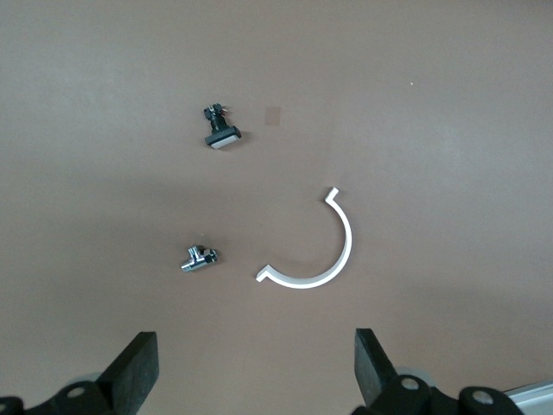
What's the range from the camera to point 276,204?
(a) 1.07m
(b) 0.54m
(c) 2.11m
(d) 4.19m
b
Determine the distance from point 15,144 to point 60,16.
(a) 0.22m
(b) 0.13m
a
What's the z-distance of point 60,16 from the camera?
(a) 0.52m
(b) 0.94m
a
Roughly how far is point 276,204 from point 288,163 in the actual scene?
(a) 0.11m
(b) 0.07m
b
Determine the distance from point 153,323 to point 392,289.
(a) 0.07m
(b) 0.23m
(c) 0.41m
(d) 0.13m
c
Distance of point 153,323 from the lens?
(a) 0.58m
(b) 1.11m
a
